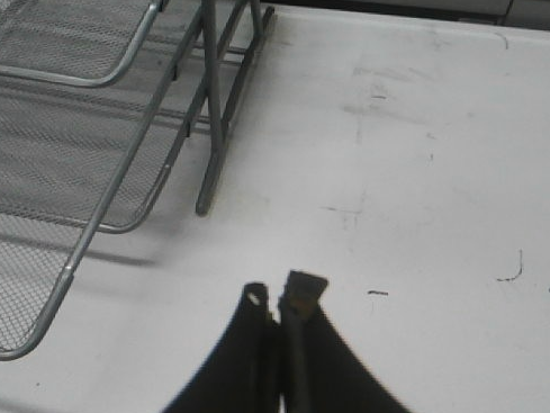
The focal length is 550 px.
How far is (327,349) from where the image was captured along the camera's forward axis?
3.38 inches

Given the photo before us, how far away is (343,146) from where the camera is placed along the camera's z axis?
0.504 m

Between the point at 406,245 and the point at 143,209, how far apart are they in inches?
8.11

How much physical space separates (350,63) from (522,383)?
335 millimetres

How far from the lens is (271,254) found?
1.443ft

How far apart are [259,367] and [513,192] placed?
0.441m

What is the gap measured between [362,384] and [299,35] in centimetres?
55.8

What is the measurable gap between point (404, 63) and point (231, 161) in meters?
0.216

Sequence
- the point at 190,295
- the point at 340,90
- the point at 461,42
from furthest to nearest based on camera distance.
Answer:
the point at 461,42
the point at 340,90
the point at 190,295

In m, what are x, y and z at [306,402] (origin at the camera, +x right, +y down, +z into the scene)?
(0.004, 0.025, 0.073)

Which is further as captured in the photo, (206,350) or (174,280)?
(174,280)

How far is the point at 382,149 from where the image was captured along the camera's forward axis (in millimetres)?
502

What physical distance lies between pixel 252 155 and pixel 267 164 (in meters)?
0.017

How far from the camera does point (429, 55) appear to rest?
572mm

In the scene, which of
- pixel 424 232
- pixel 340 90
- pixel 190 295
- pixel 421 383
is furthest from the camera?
pixel 340 90

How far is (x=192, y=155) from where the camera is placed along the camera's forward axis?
0.498m

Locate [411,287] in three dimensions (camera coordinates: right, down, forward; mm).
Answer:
(102, 60, 423)

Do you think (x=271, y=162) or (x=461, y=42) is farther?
(x=461, y=42)

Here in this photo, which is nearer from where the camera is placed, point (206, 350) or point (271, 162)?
point (206, 350)

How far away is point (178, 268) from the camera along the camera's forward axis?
432mm

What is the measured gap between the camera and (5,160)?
0.479 metres

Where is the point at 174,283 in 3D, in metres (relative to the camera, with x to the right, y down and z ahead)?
(-0.076, 0.058, 0.425)

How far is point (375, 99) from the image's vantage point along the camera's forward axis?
53.8cm
